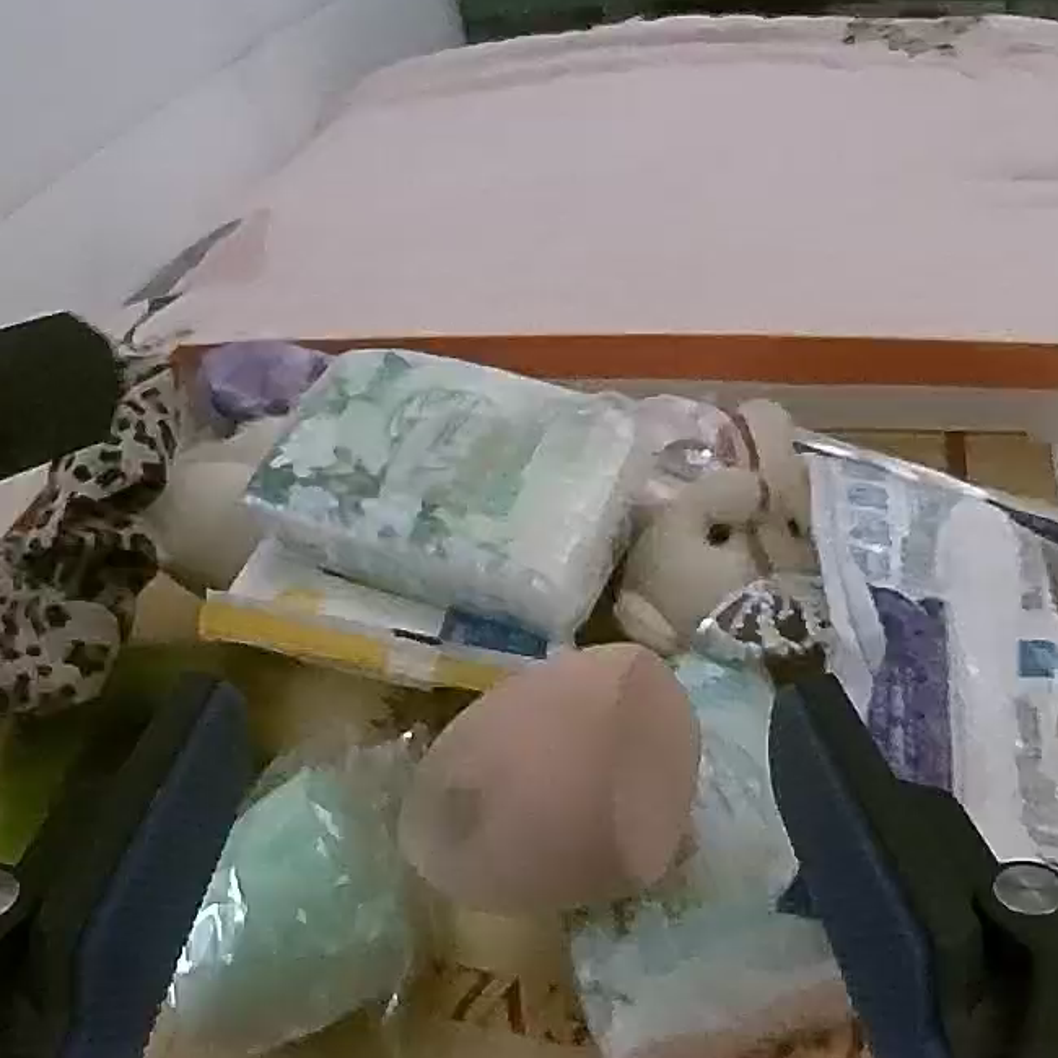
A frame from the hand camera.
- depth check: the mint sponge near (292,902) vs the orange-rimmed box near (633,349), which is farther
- I think the orange-rimmed box.
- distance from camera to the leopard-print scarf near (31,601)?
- I'd estimate 21.5 centimeters.
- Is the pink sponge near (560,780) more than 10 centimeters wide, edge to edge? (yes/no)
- no
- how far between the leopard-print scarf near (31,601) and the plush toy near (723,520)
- I'd say 15.9 centimeters.
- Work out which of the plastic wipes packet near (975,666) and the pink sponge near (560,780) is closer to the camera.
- That would be the pink sponge.
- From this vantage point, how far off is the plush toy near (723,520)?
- Approximately 20.6 centimeters.
